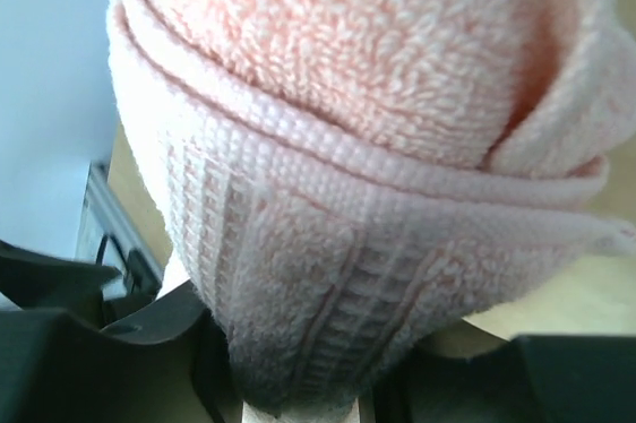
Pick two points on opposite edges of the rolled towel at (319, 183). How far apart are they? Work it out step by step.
True size ≈ 8.1 cm
Edge pixels: (145, 183), (603, 183)
Size in pixels = 603 − 145 = 458 px
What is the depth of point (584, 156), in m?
0.07
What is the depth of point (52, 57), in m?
0.61
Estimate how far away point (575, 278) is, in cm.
23.0
